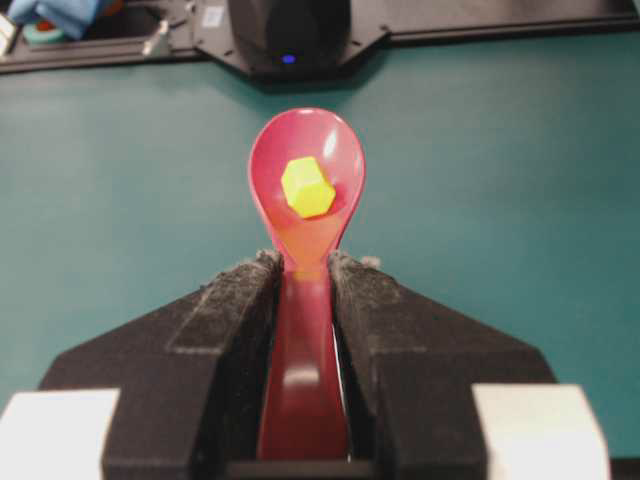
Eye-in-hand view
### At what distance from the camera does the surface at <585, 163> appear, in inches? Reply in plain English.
The surface at <585, 163> has a depth from the camera of 22.3 inches.

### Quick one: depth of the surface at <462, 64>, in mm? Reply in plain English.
The z-distance from the camera to the surface at <462, 64> is 671 millimeters.

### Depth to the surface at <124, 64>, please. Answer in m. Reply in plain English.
Relative to the camera, the surface at <124, 64> sits at a depth of 0.691 meters.

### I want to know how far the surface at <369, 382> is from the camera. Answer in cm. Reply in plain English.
The estimated depth of the surface at <369, 382> from the camera is 9.4 centimeters.

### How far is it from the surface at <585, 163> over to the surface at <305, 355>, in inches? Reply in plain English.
The distance from the surface at <585, 163> to the surface at <305, 355> is 20.1 inches.

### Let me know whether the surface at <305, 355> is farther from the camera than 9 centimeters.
Yep.

